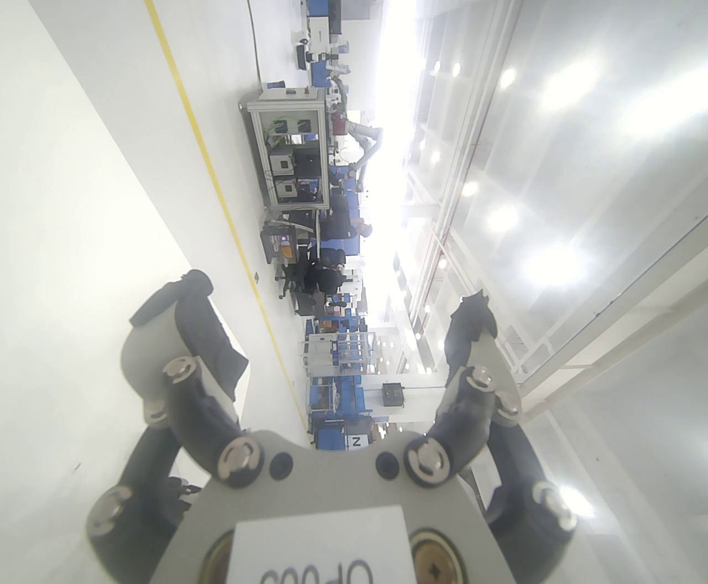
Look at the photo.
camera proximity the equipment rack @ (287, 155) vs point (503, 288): The equipment rack @ (287, 155).
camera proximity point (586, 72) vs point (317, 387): Point (586, 72).
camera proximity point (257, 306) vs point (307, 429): Point (257, 306).
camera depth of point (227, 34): 208 cm.
